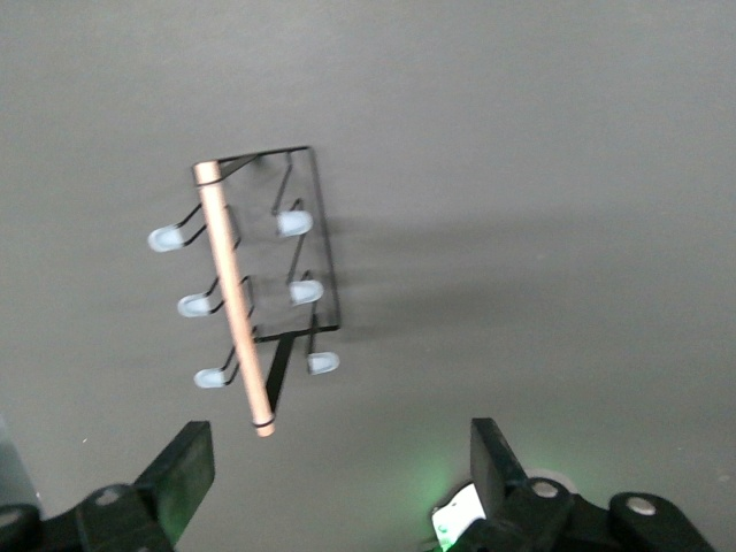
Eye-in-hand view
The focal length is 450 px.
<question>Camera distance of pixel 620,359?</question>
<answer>Roughly 0.606 m.</answer>
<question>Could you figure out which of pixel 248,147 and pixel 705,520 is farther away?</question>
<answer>Pixel 705,520.</answer>
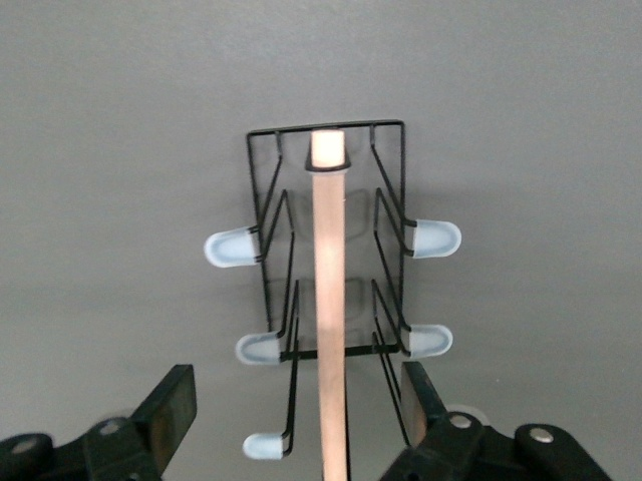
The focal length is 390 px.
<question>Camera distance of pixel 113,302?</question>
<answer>Roughly 0.381 m.</answer>
